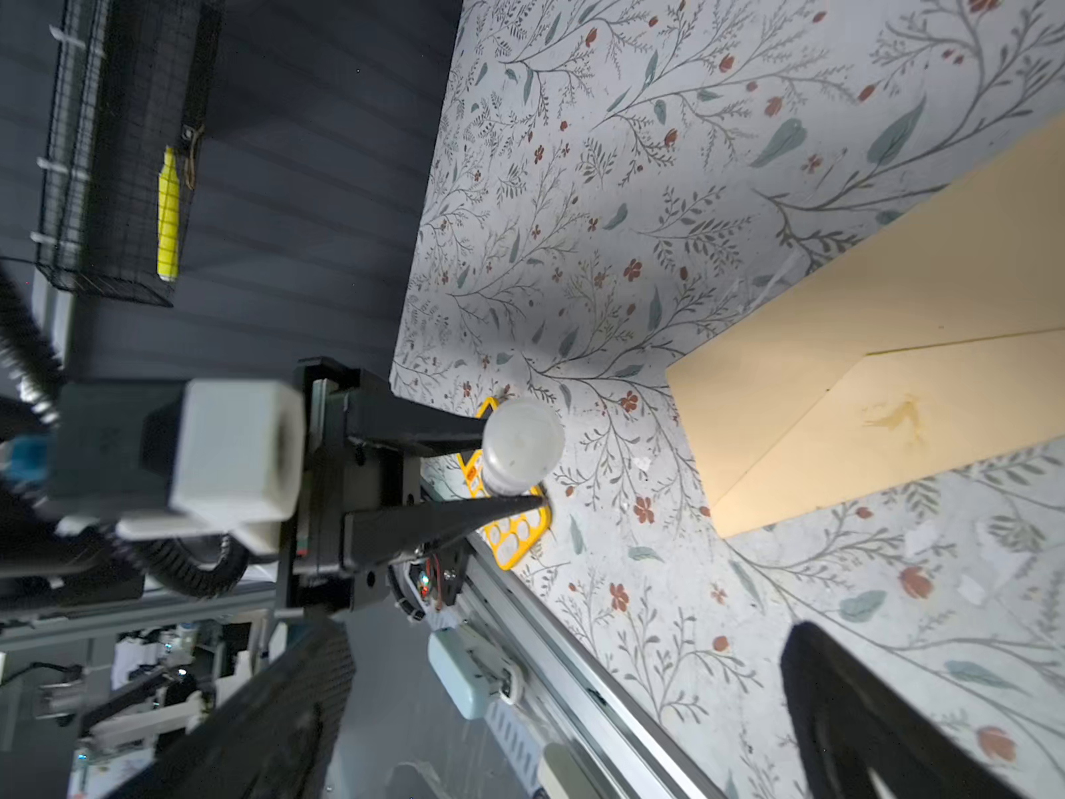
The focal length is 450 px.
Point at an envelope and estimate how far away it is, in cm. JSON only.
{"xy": [1026, 311], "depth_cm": 18.1}
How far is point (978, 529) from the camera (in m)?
0.19
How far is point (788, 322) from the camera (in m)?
0.25
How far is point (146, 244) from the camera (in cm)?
54.6
